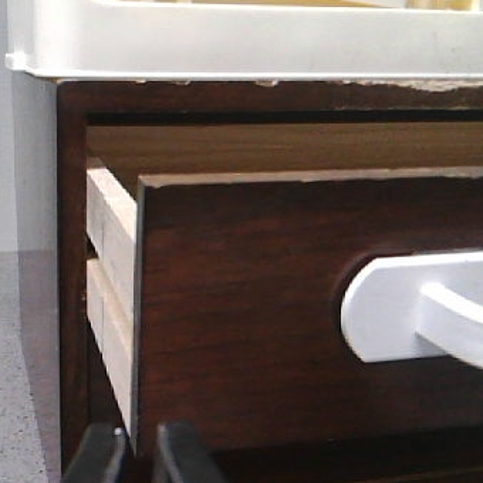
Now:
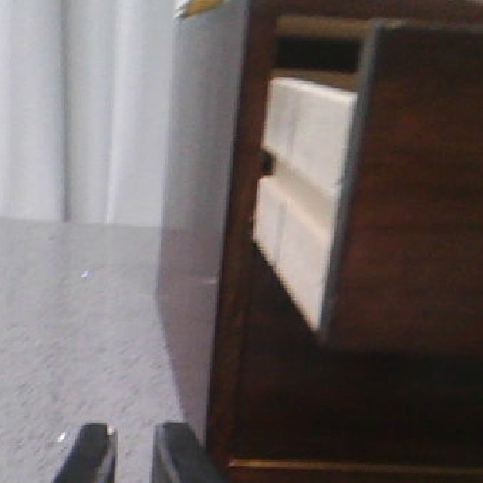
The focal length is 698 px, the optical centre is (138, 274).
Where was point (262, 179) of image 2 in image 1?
[88, 262]
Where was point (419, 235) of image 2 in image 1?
[205, 356]
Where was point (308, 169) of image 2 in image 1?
[114, 282]
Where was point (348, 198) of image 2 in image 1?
[138, 331]
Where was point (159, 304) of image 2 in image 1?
[25, 346]
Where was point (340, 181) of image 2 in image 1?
[133, 310]
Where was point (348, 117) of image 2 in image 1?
[133, 254]
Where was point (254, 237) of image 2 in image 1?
[87, 317]
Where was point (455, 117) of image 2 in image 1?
[220, 256]
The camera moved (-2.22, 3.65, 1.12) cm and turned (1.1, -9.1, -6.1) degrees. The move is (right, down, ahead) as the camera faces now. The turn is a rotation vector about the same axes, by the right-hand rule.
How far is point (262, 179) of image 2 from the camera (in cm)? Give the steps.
Same point in image 1: (88, 262)
Lens distortion: small
Without the rotation = (88, 262) rotated by (-1.1, 9.1, 6.1) degrees = (200, 276)
Parallax in y = 276 − 179 = 97 px
Pixels from centre = 276 − 274 = 2 px
Depth = (focal length × move down − pixels from centre × move ahead) ÷ parallax = (698 × 3.65 − 2 × 1.12) ÷ 97 = (2547.7 − 2.24) ÷ 97 = 2545.46 ÷ 97 = 26.2 cm
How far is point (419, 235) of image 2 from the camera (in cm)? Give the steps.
Same point in image 1: (205, 356)
Lens distortion: small
Without the rotation = (205, 356) rotated by (-1.1, 9.1, 6.1) degrees = (309, 385)
Parallax in y = 385 − 235 = 150 px
Pixels from centre = 385 − 274 = 111 px
Depth = (focal length × move down − pixels from centre × move ahead) ÷ parallax = (698 × 3.65 − 111 × 1.12) ÷ 150 = (2547.7 − 124.32) ÷ 150 = 2423.38 ÷ 150 = 16.2 cm
